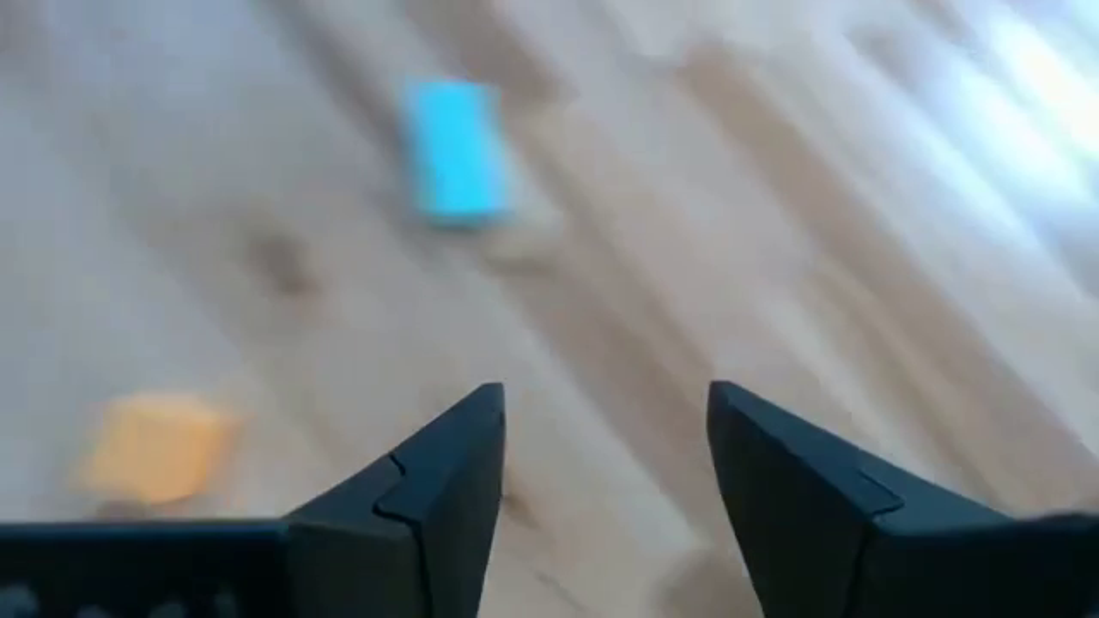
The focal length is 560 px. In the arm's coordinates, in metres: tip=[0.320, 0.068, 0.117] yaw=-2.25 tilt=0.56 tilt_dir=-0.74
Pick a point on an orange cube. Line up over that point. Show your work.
Orange cube: at (162, 447)
Spot straight below the gripper: (572, 414)
Gap right in the image ≈ -0.147 m
Gap up in the image ≈ -0.013 m
Image right, in the arm's axes = (cos(yaw), sin(yaw)) = (cos(-2.25), sin(-2.25)) = (-0.628, -0.778)
Image up, in the arm's axes = (-sin(yaw), cos(yaw)) = (0.778, -0.628)
Move = gap right × image right + gap up × image up = -0.147 × (-0.628, -0.778) + (-0.013) × (0.778, -0.628) = (0.082, 0.123) m
New position = tip + move = (0.320, 0.068) + (0.082, 0.123) = (0.402, 0.191) m
Length of the move = √(0.082² + 0.123²) = 0.148 m
Lined up before the move (within 0.02 m)? 0.148 ≥ 0.02, so no
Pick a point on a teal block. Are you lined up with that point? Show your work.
Teal block: at (452, 119)
Spot straight below the gripper: (572, 414)
Gap right in the image ≈ -0.054 m
Gap up in the image ≈ 0.124 m
Image right, in the arm's axes = (cos(yaw), sin(yaw)) = (cos(-2.25), sin(-2.25)) = (-0.628, -0.778)
Image up, in the arm's axes = (-sin(yaw), cos(yaw)) = (0.778, -0.628)
Move = gap right × image right + gap up × image up = -0.054 × (-0.628, -0.778) + 0.124 × (0.778, -0.628) = (0.130, -0.036) m
New position = tip + move = (0.320, 0.068) + (0.130, -0.036) = (0.450, 0.032) m
Length of the move = √(0.130² + (-0.036)²) = 0.135 m
Lined up (within 0.02 m)? 0.135 ≥ 0.02, so no
